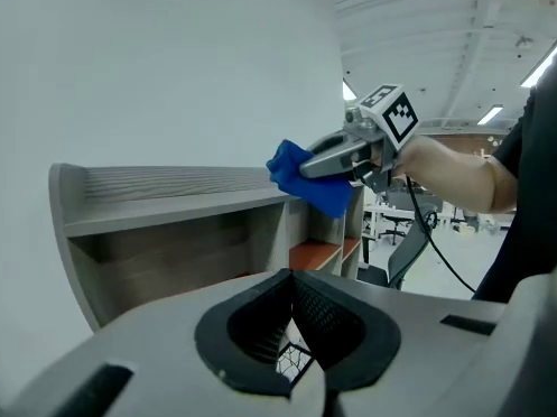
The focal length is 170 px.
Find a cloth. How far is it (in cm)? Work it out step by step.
Position in the image: (308, 182)
Edge pixels: (273, 159), (349, 200)
Span in pixels = √((349 − 273)² + (200 − 159)²) = 86 px
Physical span ≈ 13.5 cm
Depth = focal length × physical span ÷ span in pixels = 170 × 13.5 ÷ 86 = 26.7 cm
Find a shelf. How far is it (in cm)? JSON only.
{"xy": [165, 195], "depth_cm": 24.8}
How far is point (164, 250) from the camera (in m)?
0.258
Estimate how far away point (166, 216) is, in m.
0.155
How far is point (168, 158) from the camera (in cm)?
26.5
